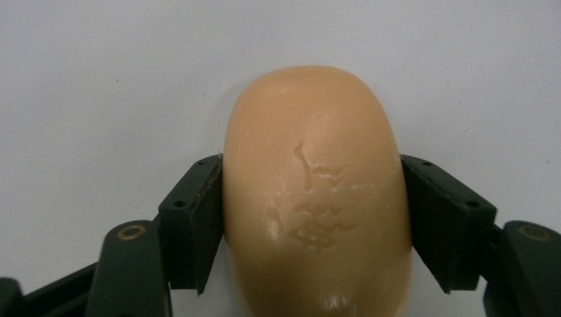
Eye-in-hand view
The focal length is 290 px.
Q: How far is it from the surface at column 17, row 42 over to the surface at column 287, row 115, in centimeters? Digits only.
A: 12.4
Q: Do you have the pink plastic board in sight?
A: no
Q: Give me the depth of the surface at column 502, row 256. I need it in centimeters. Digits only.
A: 6.1
